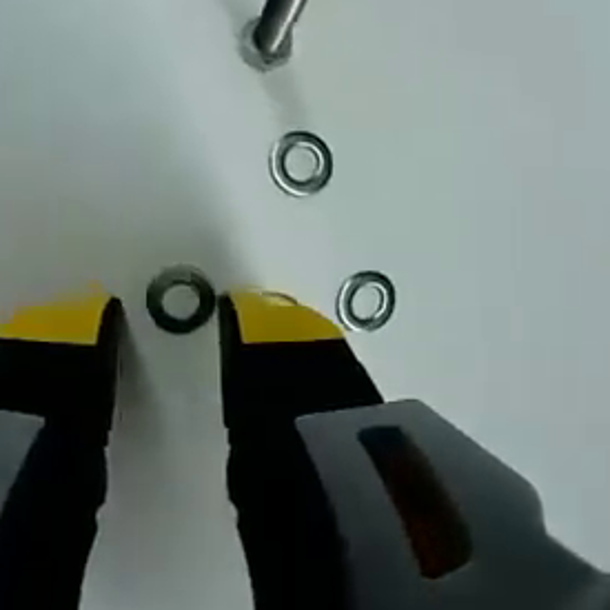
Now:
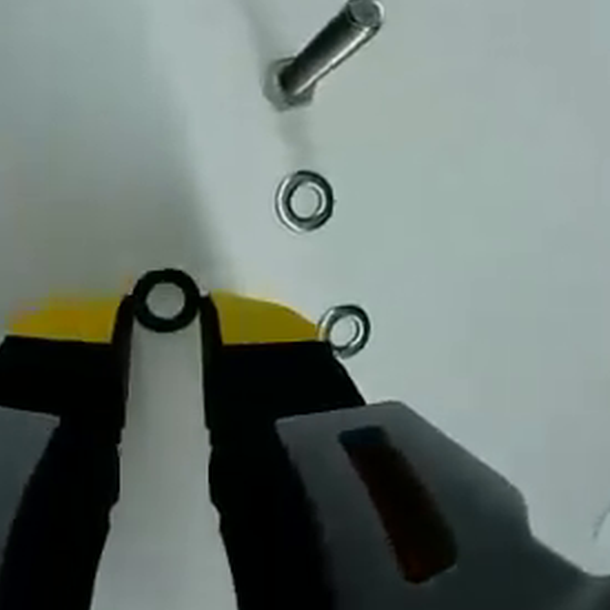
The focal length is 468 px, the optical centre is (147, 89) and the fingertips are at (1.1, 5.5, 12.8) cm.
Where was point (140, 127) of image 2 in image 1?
[120, 112]
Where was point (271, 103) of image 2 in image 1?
[250, 66]
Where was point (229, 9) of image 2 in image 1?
out of view
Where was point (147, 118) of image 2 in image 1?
[129, 102]
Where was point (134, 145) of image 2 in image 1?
[116, 131]
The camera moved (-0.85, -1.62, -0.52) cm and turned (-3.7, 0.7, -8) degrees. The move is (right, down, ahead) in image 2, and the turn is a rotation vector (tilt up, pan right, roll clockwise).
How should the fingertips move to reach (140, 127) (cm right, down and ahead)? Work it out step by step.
Match in image 1: (120, 112)
Lens distortion: small
Corrected for the turn = (120, 112) rotated by (3.7, -0.7, 8) degrees = (113, 77)
Disparity in y = 77 − 127 = -50 px
Pixels from centre = 77 − 89 = -12 px
Depth = (focal length × move down − pixels from centre × move ahead) ÷ disparity = (468 × (-1.62) − (-12) × (-0.52)) ÷ (-50) = (-758.16 − 6.24) ÷ (-50) = -764.4 ÷ (-50) = 15.3 cm
Right of the camera = (x − centre x) × depth ÷ focal length = (140 − 147) × 15.3 ÷ 468 = -0.2 cm
Down from the camera = (y − centre y) × depth ÷ focal length = (127 − 89) × 15.3 ÷ 468 = 1.2 cm
From the fingertips = (right, down, depth) − fingertips = (-0.2, 1.2, 15.3) − (1.1, 5.5, 12.8) = (-1.3, -4.3, 2.5) cm
Would the fingertips close on that exact spot? no
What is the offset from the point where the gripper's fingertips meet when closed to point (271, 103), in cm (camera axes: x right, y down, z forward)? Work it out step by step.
Match in image 1: (250, 66)
Lens distortion: small
Corrected for the turn = (250, 66) rotated by (3.7, -0.7, 8) degrees = (249, 50)
Disparity in y = 50 − 103 = -53 px
Pixels from centre = 50 − 89 = -39 px
Depth = (focal length × move down − pixels from centre × move ahead) ÷ disparity = (468 × (-1.62) − (-39) × (-0.52)) ÷ (-53) = (-758.16 − 20.28) ÷ (-53) = -778.44 ÷ (-53) = 14.7 cm
Right of the camera = (x − centre x) × depth ÷ focal length = (271 − 147) × 14.7 ÷ 468 = 3.9 cm
Down from the camera = (y − centre y) × depth ÷ focal length = (103 − 89) × 14.7 ÷ 468 = 0.4 cm
From the fingertips = (right, down, depth) − fingertips = (3.9, 0.4, 14.7) − (1.1, 5.5, 12.8) = (2.8, -5.1, 1.9) cm
Would the fingertips close on that exact spot? no
